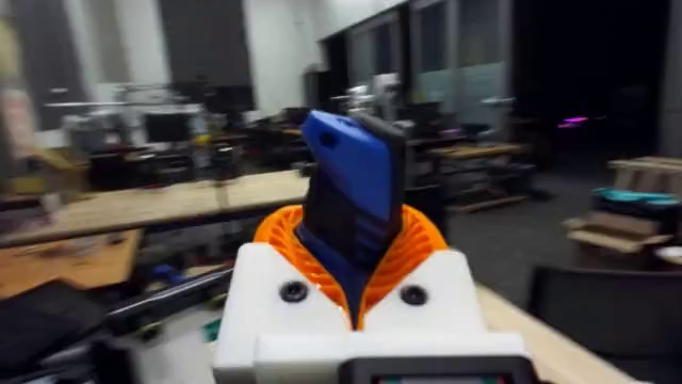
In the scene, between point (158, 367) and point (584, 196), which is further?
point (584, 196)

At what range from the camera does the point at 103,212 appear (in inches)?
94.33

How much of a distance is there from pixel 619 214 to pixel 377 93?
107.13 inches

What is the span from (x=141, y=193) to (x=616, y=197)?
349.1cm

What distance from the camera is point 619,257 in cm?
259.8

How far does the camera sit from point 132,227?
7.048ft

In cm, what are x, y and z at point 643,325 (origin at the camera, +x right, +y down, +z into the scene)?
(78.3, 36.8, 102.3)

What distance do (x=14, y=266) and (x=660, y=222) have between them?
353.2 centimetres

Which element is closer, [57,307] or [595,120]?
[57,307]

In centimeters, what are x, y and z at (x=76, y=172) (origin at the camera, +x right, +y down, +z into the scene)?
(-200.3, -10.4, 289.2)

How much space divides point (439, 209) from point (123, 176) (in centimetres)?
268.1

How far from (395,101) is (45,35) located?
4.14 meters

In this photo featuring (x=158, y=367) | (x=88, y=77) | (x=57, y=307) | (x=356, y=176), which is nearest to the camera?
(x=356, y=176)

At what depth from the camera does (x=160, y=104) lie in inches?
214.36

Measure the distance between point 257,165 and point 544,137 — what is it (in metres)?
3.40

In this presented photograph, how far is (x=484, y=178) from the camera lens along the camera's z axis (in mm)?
4911

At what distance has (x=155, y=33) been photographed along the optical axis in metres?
5.58

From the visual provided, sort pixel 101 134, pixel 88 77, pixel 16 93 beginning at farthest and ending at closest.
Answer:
pixel 88 77
pixel 101 134
pixel 16 93

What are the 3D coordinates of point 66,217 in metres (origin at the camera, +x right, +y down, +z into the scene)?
(-1.665, 0.184, 2.322)

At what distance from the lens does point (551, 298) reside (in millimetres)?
1082

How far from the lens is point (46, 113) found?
175.04 inches

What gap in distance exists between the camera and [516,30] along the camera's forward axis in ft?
14.65
